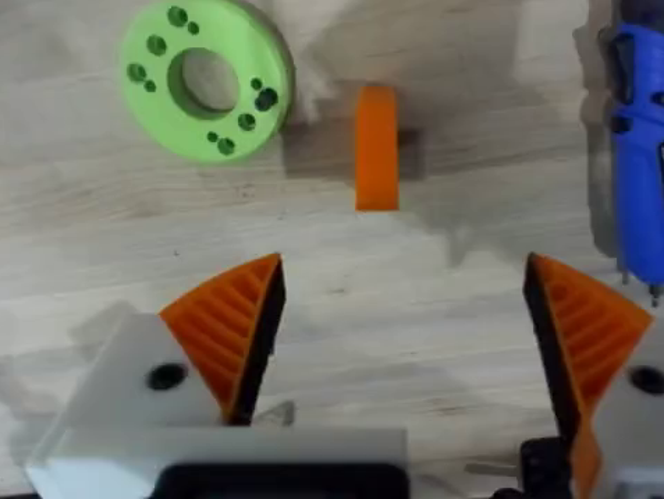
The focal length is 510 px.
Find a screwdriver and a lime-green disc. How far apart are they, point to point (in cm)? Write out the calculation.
Screwdriver: pixel (661, 36), depth ≈ 24.8 cm
Lime-green disc: pixel (185, 24), depth ≈ 25.8 cm
Gap across the image ≈ 23.6 cm
Depth gap = 25.8 - 24.8 = 1.0 cm
Total distance = √(gap across the image² + depth gap²) = √(23.6² + 1.0²) = 23.6 cm
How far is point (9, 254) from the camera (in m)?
0.34
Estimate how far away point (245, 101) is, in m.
0.28
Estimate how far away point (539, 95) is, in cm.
29.6
